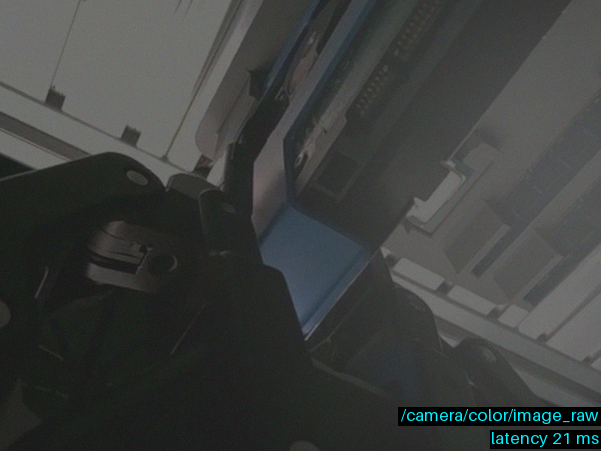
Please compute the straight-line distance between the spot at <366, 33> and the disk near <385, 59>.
approximately 2.3 cm
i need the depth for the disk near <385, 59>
approximately 10.2 cm
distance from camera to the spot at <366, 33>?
approximately 12.1 cm
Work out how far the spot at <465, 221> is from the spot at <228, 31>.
approximately 15.4 cm
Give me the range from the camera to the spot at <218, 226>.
approximately 10.7 cm
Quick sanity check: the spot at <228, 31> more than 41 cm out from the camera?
nope
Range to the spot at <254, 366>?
approximately 7.4 cm
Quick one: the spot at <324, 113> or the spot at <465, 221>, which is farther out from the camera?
the spot at <465, 221>
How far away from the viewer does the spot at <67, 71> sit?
approximately 24.2 cm
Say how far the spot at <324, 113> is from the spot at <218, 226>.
approximately 3.7 cm
